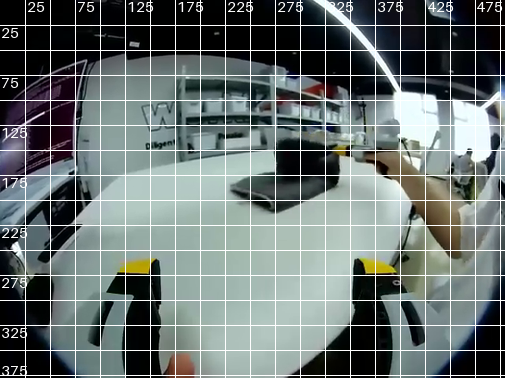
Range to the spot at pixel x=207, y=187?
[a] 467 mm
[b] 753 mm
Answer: [a]
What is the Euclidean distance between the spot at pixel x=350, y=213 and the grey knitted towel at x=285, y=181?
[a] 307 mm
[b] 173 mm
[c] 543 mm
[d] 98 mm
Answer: [b]
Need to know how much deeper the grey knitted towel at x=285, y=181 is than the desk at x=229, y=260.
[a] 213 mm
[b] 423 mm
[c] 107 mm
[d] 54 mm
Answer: [a]
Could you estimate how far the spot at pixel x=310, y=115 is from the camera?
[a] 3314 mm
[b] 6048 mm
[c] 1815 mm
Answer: [a]
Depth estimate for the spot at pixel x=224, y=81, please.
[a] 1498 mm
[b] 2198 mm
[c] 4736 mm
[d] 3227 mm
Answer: [b]
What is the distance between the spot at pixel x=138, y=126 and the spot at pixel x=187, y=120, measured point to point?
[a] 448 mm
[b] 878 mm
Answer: [b]
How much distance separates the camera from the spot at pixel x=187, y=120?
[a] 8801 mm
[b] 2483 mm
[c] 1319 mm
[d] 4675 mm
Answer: [b]
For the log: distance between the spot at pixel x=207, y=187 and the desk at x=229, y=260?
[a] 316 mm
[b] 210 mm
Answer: [a]
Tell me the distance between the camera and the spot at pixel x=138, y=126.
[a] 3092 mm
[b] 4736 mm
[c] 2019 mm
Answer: [c]
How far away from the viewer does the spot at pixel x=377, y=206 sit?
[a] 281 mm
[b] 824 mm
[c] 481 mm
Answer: [a]
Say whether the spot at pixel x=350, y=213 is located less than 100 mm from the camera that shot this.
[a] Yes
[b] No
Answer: [b]
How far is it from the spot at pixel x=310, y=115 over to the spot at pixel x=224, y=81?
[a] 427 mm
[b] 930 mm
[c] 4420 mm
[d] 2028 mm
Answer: [d]
